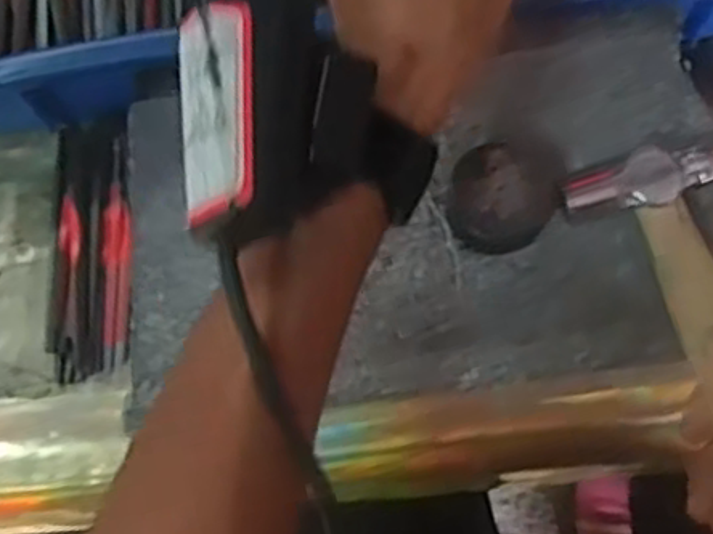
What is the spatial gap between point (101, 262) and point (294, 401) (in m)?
0.20

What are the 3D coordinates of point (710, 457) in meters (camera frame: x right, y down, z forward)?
(0.127, 0.068, 0.359)

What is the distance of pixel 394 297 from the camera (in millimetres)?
377

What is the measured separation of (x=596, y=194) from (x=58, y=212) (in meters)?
0.24

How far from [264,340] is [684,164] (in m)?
0.19

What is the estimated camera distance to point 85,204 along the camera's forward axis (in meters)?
0.44

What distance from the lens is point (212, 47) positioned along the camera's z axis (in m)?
0.25

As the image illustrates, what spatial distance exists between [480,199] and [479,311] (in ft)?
0.14

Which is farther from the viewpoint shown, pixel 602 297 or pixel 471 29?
pixel 602 297

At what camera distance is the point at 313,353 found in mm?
274

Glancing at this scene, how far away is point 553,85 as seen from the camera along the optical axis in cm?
39.9

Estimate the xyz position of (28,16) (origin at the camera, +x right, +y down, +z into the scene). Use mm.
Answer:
(-148, -113, 452)

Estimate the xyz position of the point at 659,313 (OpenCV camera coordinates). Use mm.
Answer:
(112, 17, 367)

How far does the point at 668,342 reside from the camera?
1.197ft

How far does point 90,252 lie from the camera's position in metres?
0.43

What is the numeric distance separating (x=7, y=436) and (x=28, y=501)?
0.03m

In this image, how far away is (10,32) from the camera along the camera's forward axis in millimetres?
450

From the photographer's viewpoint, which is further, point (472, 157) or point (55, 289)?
point (55, 289)

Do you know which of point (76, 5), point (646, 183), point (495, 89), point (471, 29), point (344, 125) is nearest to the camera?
point (344, 125)

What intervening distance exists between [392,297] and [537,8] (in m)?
0.14

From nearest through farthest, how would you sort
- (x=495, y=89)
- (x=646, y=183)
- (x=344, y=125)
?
(x=344, y=125)
(x=646, y=183)
(x=495, y=89)

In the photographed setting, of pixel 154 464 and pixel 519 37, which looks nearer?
pixel 154 464

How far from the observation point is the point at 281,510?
264 mm
